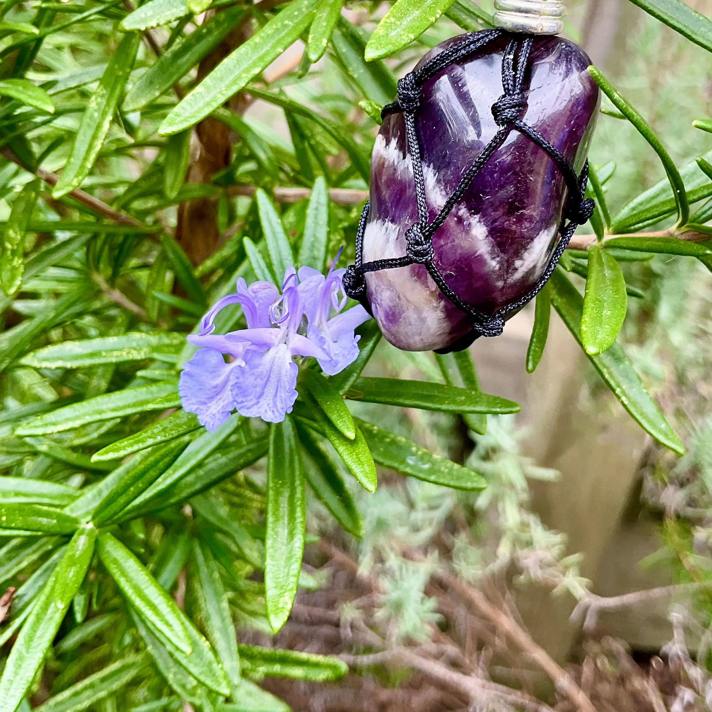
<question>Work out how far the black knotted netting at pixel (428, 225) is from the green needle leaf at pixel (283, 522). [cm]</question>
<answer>Approximately 3.8 cm.</answer>
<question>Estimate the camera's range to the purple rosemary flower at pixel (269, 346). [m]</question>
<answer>About 0.094 m.</answer>
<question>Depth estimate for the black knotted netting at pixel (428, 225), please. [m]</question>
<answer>Maybe 0.086 m.</answer>
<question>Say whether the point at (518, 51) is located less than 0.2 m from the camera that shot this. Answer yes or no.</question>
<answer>Yes.</answer>
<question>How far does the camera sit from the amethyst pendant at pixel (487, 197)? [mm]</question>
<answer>85 mm or so.</answer>
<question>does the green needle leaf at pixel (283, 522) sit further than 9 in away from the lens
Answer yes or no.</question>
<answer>No.</answer>
